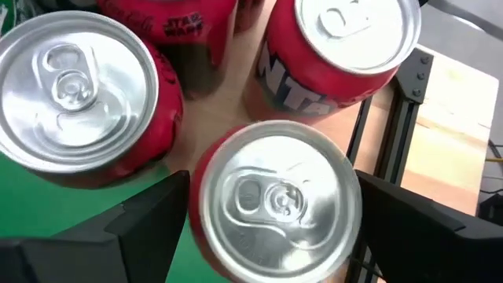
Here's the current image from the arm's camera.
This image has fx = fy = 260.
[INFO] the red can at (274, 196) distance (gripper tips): 2 cm
